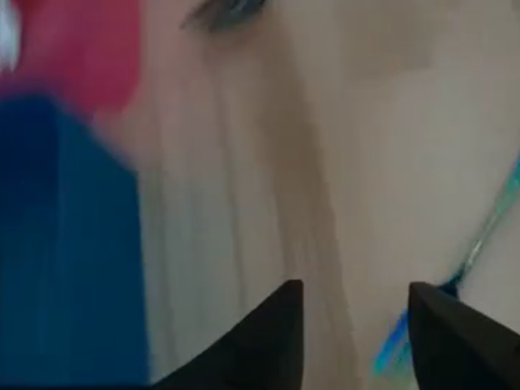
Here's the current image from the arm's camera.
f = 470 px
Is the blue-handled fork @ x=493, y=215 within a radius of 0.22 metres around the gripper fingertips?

yes

